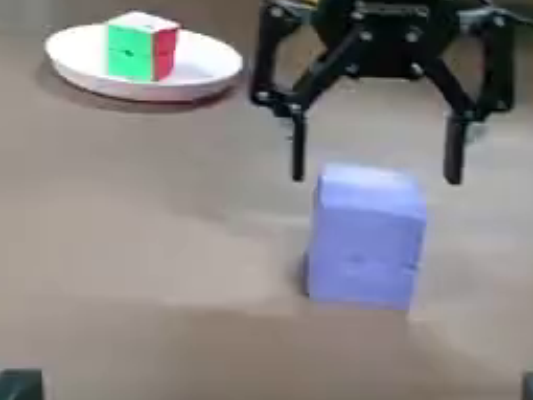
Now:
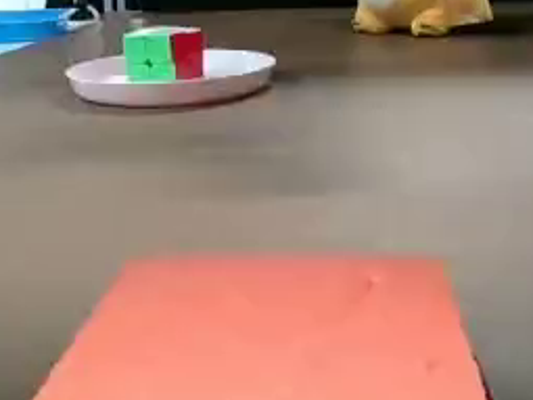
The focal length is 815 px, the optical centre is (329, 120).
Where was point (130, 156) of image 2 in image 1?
[125, 176]
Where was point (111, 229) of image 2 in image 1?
[130, 280]
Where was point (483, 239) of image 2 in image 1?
[427, 334]
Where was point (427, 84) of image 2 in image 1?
[374, 106]
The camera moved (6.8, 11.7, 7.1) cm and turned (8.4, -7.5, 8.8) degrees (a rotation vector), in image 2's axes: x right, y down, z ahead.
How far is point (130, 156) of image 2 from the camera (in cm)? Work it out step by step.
Same point in image 1: (125, 176)
Lens distortion: small
Without the rotation = (125, 176) rotated by (-8.4, 7.5, -8.8) degrees = (252, 318)
Parallax in y = 318 - 156 = 162 px
Pixels from centre = 318 - 120 = 198 px
Depth = (focal length * move down - pixels from centre * move ahead) / parallax = (815 * 11.7 - 198 * 7.1) / 162 = (9535.5 - 1405.8) / 162 = 8129.7 / 162 = 50.2 cm
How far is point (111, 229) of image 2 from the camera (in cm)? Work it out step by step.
Same point in image 1: (130, 280)
Lens distortion: small
Without the rotation = (130, 280) rotated by (-8.4, 7.5, -8.8) degrees = (270, 425)
Parallax in y = 425 - 229 = 196 px
Pixels from centre = 425 - 120 = 305 px
Depth = (focal length * move down - pixels from centre * move ahead) / parallax = (815 * 11.7 - 305 * 7.1) / 196 = (9535.5 - 2165.5) / 196 = 7370 / 196 = 37.6 cm
